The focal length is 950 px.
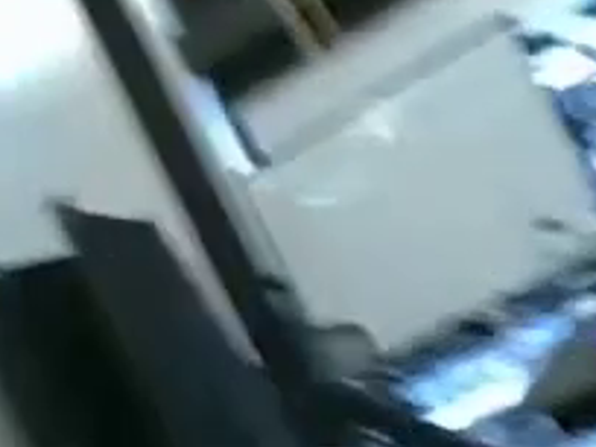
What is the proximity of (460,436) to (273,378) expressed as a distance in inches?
6.56

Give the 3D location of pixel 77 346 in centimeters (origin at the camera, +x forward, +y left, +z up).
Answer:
(275.2, 62.7, -35.7)

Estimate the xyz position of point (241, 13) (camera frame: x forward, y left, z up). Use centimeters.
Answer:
(349.6, 19.3, 73.7)

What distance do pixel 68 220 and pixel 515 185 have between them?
4.813ft

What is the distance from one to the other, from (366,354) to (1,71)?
1.486 metres

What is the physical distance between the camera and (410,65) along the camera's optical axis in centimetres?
331.9

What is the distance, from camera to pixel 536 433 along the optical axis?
104.8 centimetres

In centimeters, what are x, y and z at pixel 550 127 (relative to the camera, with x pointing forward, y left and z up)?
(318.7, -85.2, 31.9)

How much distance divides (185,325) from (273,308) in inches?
89.69

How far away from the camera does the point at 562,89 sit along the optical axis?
10.370ft

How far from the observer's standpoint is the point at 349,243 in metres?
3.419

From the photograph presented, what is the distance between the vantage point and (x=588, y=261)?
314.4 cm

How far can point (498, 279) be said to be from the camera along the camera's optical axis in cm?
326.0

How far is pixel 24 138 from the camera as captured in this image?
309.3 cm

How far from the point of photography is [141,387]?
271.9cm

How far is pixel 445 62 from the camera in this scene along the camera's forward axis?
3.283 meters
